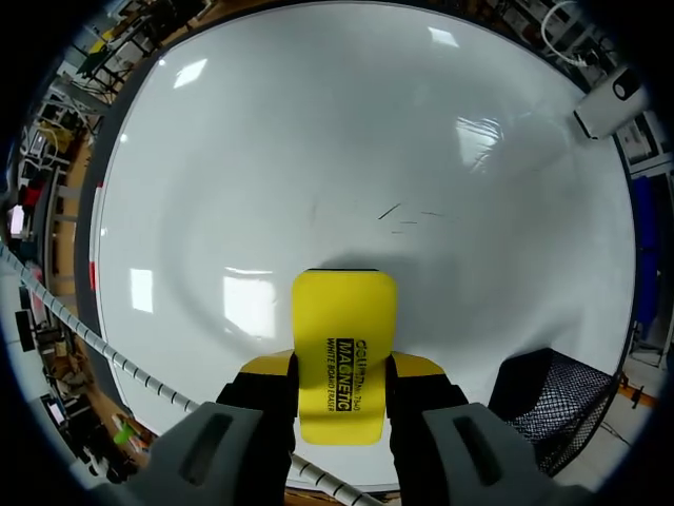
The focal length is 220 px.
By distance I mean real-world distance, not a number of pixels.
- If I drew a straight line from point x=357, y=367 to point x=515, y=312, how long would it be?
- Point x=357, y=367 and point x=515, y=312 are 13.2 cm apart.
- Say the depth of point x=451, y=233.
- Looking through the camera, point x=451, y=233 is about 13.3 cm away.
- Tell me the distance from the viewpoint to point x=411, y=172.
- The distance from the camera to point x=411, y=172 is 13.4 cm.
